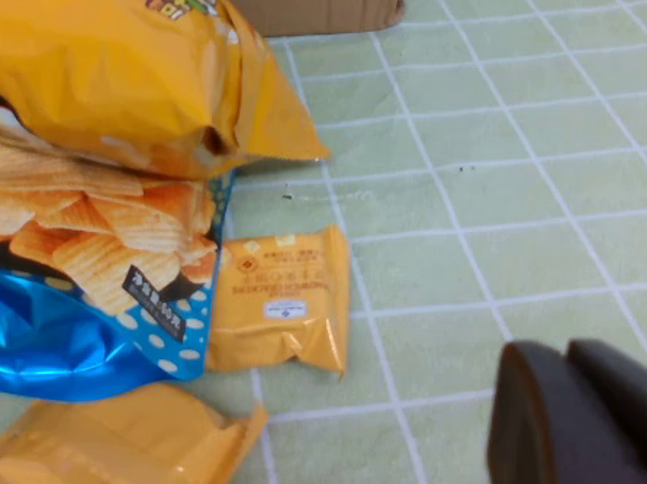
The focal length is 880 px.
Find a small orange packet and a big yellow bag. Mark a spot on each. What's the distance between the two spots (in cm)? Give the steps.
Small orange packet: pixel (285, 297), depth ≈ 31.3 cm
Big yellow bag: pixel (25, 6), depth ≈ 26.7 cm
Difference in the image plane ≈ 12.6 cm
Depth difference = 31.3 - 26.7 = 4.6 cm
Total distance = √(difference in the image plane² + depth difference²) = √(12.6² + 4.6²) = 13.4 cm
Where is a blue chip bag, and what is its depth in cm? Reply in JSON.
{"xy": [39, 283], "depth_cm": 25.9}
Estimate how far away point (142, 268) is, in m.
0.285
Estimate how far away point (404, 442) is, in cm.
29.8
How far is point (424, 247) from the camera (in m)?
0.364
